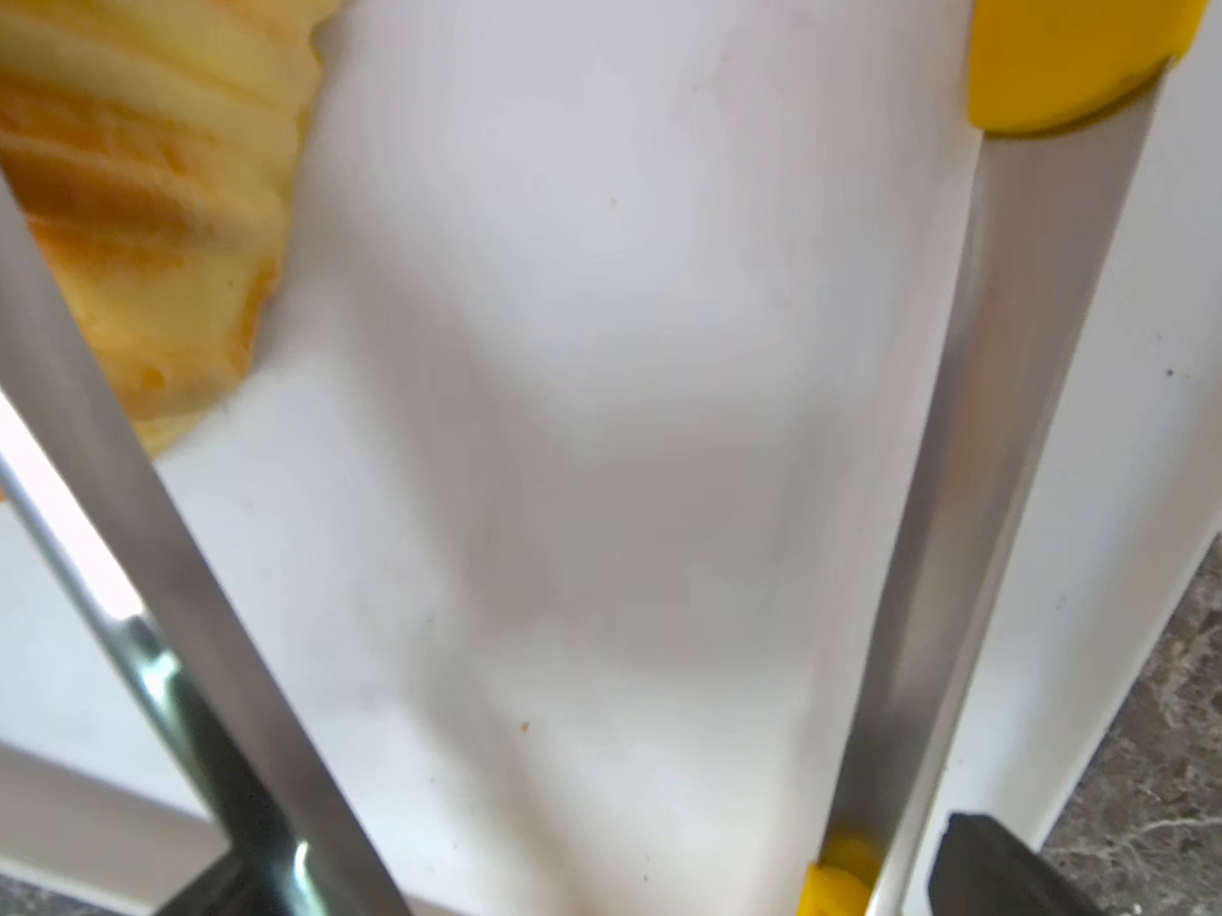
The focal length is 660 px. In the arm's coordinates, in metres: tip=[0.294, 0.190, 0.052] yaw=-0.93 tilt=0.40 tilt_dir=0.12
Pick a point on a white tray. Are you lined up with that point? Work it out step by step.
White tray: pixel (538, 491)
Going straight down, the gripper lands at: (589, 726)
Offset right in the image ≈ -0.009 m
Offset up in the image ≈ 0.044 m
Image right, in the arm's axes = (cos(yaw), sin(yaw)) = (cos(-0.93), sin(-0.93)) = (0.598, -0.802)
Image up, in the arm's axes = (-sin(yaw), cos(yaw)) = (0.802, 0.598)
Move = offset right × image right + offset up × image up = -0.009 × (0.598, -0.802) + 0.044 × (0.802, 0.598) = (0.030, 0.034) m
Target = tip + move = (0.294, 0.190) + (0.030, 0.034) = (0.324, 0.224) m
Length of the move = √(0.030² + 0.034²) = 0.045 m
Lined up (within 0.02 m)? 0.045 ≥ 0.02, so no
